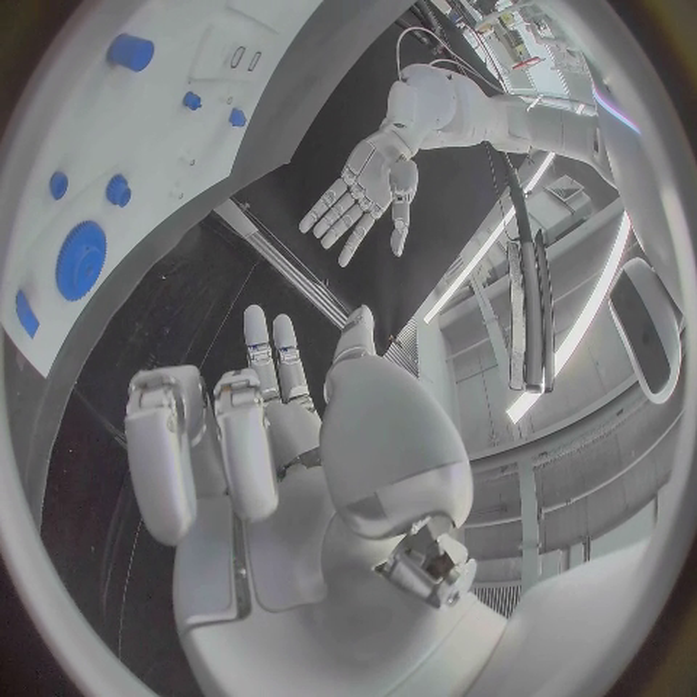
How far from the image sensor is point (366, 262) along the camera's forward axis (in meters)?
1.078

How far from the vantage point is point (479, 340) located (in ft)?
8.695

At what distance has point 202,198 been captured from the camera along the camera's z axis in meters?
0.183

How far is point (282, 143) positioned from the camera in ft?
1.013

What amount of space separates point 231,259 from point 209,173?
0.633 m

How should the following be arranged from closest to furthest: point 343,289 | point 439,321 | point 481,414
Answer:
point 343,289
point 481,414
point 439,321

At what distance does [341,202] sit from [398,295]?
0.995 m

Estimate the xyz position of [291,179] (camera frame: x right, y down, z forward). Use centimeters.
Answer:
(-24.5, -65.4, 79.4)

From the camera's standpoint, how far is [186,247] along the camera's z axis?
0.561 m

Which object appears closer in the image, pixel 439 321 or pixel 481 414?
pixel 481 414

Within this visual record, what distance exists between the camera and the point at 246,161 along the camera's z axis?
23.2cm

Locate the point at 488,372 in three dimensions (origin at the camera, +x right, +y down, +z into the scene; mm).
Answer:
(2166, 279, 2425)

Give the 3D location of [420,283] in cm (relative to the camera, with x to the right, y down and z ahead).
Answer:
(51.2, -34.1, 119.9)

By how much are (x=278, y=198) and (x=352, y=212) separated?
737 mm

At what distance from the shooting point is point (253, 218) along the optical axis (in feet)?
2.785

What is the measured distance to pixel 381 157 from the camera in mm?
253

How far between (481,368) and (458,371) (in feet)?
1.268

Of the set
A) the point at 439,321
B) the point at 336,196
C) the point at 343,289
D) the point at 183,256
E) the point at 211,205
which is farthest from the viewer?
the point at 439,321

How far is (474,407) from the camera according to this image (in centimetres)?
241.4

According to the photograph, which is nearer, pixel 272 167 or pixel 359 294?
pixel 272 167

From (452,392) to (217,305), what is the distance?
9.727 ft

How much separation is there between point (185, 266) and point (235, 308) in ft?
0.796

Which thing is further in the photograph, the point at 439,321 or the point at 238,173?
the point at 439,321
